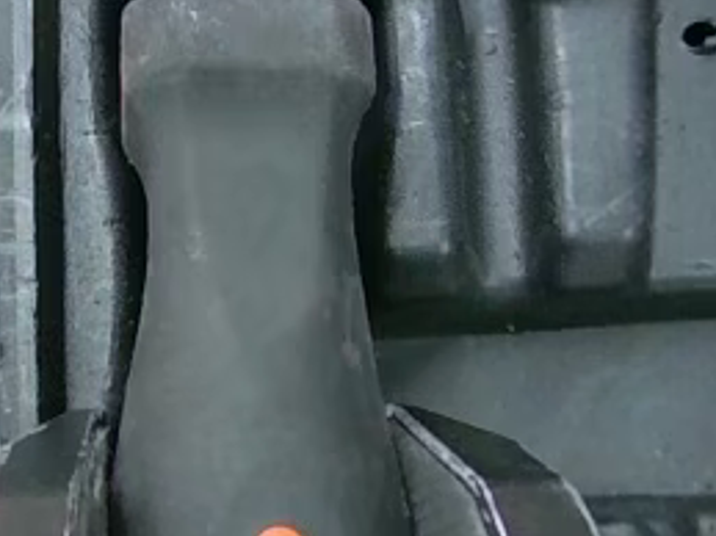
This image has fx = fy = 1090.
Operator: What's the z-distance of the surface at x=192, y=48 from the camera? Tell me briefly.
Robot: Close to 0.092m.
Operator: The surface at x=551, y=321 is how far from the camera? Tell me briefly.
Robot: I'd estimate 0.109m.
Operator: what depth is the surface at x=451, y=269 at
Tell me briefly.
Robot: Depth: 0.106m.
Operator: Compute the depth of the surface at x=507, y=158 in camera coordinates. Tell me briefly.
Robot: The depth is 0.108m.
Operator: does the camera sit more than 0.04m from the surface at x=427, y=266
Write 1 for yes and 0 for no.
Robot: 1
